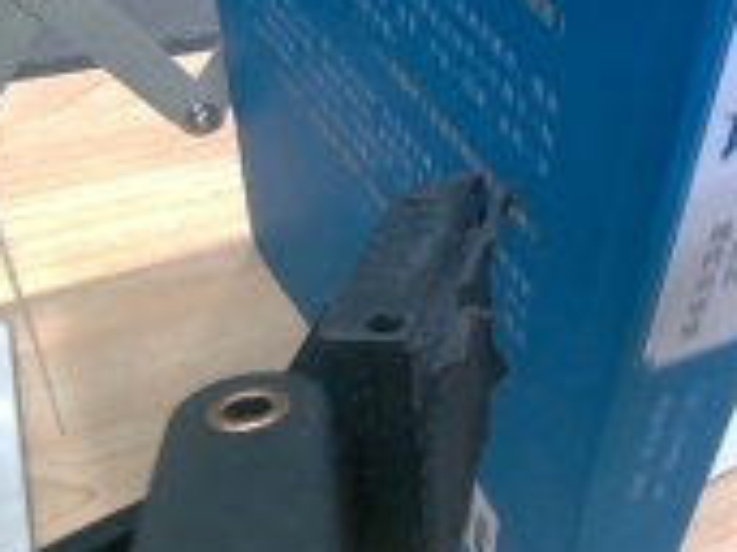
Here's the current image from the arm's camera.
**Given the point at (696,485) and the point at (532,170), return the one farther from the camera.
[A] the point at (532,170) [B] the point at (696,485)**
[B] the point at (696,485)

**Taking 15 centimeters as the threshold, is the point at (316,118) beyond it from the camera?
[A] Yes [B] No**
[A] Yes

**What's the distance to the point at (545,200) from the camera position?
[A] 25.0 centimeters [B] 6.6 centimeters [C] 12.8 centimeters [D] 48.6 centimeters**
[C] 12.8 centimeters

**Along the viewing direction, how far away is the point at (49,437)?
[A] 26.6 centimeters [B] 58.1 centimeters**
[A] 26.6 centimeters

**What depth would a depth sensor at the camera report for the point at (497,28)?
[A] 20.4 centimeters [B] 12.4 centimeters**
[B] 12.4 centimeters

**Depth estimate for the point at (213,217), please.
[A] 32.6 centimeters [B] 16.5 centimeters**
[A] 32.6 centimeters

**Compute the norm of the vector from the point at (497,28) to the point at (49,437).
[A] 18.7 centimeters [B] 30.5 centimeters**
[A] 18.7 centimeters

